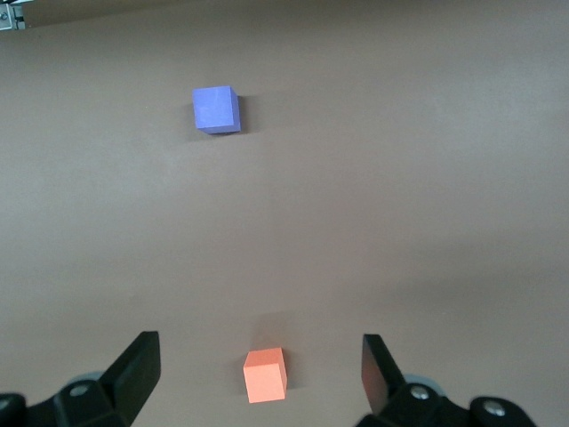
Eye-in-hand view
To get my fingers lined up with the blue block, which way and how far do I move sideways?
Left: 92 mm
up/down in my cam frame to face the blue block
Up
Quick check: fingertips to the blue block, along the approach axis, how far?
382 mm
